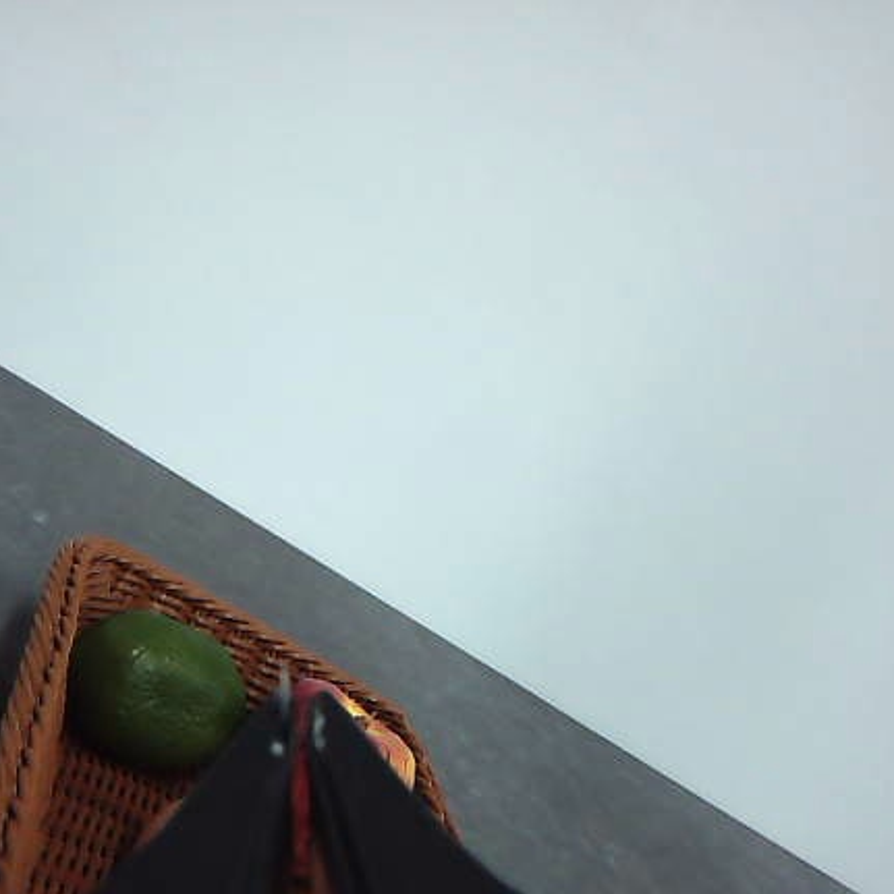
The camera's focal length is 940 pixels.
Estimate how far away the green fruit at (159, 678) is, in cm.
36.6
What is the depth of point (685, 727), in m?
0.93
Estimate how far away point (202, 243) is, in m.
0.70
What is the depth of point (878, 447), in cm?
83.4
